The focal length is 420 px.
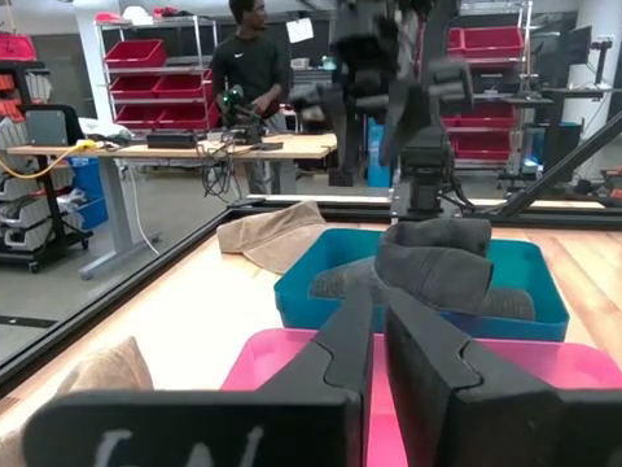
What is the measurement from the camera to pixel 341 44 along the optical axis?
1.265 ft

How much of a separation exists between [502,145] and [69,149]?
341.6 centimetres

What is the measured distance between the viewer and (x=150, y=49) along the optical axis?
5089 millimetres

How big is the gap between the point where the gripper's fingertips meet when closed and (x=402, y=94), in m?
0.31

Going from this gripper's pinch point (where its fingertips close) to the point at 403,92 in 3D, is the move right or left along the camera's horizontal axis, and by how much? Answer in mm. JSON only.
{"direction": "right", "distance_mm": 67}

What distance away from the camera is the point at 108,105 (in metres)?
5.38

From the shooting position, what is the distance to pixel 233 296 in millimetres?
543

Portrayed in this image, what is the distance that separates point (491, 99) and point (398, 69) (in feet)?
11.83

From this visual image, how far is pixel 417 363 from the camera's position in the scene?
7.3 cm

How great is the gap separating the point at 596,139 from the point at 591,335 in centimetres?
39.7

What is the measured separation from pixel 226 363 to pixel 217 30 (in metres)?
5.13

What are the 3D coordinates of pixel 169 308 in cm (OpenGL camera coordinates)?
(-17.1, -9.1, -52.2)

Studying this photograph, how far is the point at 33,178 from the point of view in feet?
9.24

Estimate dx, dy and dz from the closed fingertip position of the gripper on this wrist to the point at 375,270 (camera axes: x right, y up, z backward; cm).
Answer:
(4.4, -1.5, -28.9)

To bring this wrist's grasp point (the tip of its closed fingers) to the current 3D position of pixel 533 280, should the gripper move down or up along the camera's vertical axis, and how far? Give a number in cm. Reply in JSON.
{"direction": "down", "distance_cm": 3.1}

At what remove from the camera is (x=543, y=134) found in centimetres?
337.8

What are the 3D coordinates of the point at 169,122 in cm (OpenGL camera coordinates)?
(-168.1, 132.3, -514.1)

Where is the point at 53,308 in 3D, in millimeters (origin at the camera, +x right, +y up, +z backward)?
(-1466, -427, -2490)

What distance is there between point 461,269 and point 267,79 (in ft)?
8.49

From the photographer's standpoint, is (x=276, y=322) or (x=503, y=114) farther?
(x=503, y=114)

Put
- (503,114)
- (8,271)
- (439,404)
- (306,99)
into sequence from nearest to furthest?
(439,404) < (306,99) < (8,271) < (503,114)

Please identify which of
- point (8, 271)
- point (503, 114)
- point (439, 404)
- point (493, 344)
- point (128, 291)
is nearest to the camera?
point (439, 404)

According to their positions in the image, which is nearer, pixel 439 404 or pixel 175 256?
pixel 439 404

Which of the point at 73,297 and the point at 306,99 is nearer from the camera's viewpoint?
the point at 306,99

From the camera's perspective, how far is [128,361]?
333 mm

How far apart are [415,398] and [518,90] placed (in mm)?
4014

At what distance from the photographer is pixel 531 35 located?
3558 millimetres
